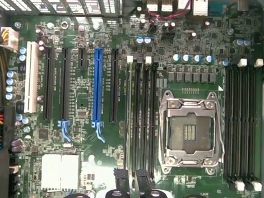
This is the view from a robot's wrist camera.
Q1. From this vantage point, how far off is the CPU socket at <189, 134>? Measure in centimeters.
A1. ~28.2 cm

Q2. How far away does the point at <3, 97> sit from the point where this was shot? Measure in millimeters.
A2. ~274 mm

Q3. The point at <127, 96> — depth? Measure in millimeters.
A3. ~281 mm

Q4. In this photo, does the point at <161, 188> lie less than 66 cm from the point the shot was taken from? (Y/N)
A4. Y

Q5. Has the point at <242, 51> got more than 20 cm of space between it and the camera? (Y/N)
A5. Y

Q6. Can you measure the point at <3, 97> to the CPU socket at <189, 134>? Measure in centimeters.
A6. ~24.2 cm

